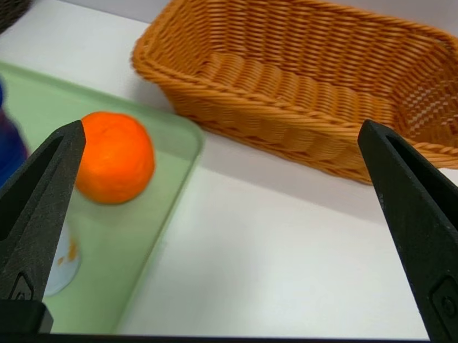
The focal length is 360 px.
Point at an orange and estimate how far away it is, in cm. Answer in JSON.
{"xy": [117, 167], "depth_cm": 26.5}
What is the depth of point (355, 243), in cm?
30.2
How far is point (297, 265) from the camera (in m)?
0.286
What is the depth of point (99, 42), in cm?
47.0
